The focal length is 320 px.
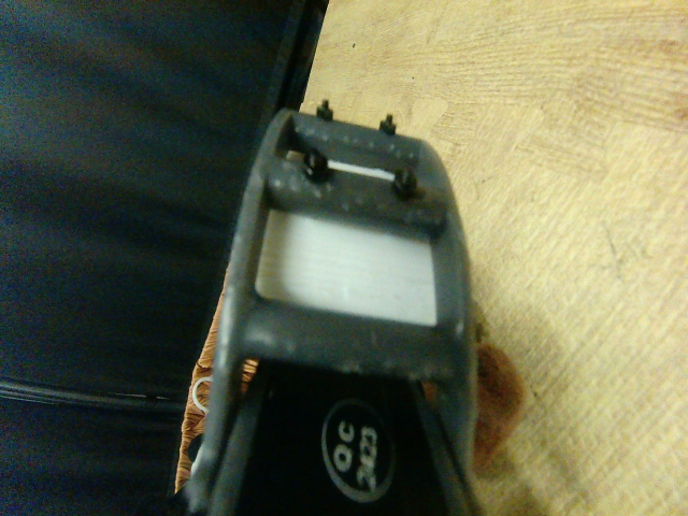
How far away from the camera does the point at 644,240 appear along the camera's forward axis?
0.295 ft

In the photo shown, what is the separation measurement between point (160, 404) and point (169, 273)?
230 mm

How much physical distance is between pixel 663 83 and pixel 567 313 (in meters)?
0.073

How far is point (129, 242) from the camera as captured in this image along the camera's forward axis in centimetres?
49.9

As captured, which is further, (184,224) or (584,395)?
(184,224)

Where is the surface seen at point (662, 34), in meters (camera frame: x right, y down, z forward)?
(0.105, -0.062, 0.097)

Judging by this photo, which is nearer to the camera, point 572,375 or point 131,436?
point 572,375

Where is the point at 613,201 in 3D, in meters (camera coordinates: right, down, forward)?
(0.089, -0.011, 0.099)

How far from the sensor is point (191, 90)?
0.477 m

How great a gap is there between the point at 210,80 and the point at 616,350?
0.522m

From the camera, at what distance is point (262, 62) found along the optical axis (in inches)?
19.58

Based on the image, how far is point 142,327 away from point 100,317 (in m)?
0.058

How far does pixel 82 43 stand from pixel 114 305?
356 mm

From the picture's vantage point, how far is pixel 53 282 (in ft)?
1.573

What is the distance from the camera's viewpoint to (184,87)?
47.3 centimetres

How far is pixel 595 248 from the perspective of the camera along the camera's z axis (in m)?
0.100

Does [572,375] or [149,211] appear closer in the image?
[572,375]

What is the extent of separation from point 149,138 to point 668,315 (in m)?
0.531

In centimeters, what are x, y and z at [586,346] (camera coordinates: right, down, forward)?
(7.7, 3.1, 9.5)

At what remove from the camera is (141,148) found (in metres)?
0.475

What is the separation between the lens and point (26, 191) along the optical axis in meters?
0.444
